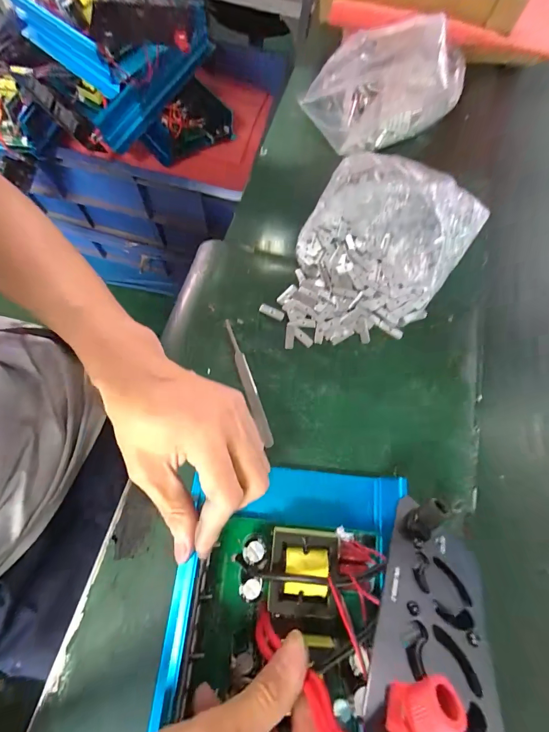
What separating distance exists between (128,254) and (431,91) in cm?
73.5

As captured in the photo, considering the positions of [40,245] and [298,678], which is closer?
[298,678]

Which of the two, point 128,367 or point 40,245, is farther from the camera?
point 40,245

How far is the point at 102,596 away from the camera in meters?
0.239

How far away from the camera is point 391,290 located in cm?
33.1

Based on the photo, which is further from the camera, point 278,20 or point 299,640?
point 278,20

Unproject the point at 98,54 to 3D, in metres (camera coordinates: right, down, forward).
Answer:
(-0.229, -0.406, 0.422)

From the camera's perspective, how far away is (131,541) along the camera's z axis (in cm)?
24.9

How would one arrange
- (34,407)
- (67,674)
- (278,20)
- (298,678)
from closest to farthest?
(298,678)
(67,674)
(34,407)
(278,20)

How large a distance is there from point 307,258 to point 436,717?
0.321 m

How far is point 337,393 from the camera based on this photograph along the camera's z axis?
297 mm

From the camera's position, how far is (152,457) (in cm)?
19.8

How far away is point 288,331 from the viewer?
1.035 feet

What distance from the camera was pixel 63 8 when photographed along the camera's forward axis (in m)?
0.440

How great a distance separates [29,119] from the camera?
50.6 cm

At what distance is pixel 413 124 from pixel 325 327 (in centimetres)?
29.7

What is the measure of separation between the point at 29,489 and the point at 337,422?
1.034 ft

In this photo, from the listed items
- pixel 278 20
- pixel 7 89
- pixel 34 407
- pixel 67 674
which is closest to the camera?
pixel 67 674

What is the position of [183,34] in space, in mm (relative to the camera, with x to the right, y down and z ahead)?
(-126, -458, 447)

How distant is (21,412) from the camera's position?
0.335 meters

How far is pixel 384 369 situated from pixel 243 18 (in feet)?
2.503

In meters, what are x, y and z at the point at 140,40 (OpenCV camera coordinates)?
(-0.188, -0.456, 0.454)

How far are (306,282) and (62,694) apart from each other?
1.209ft
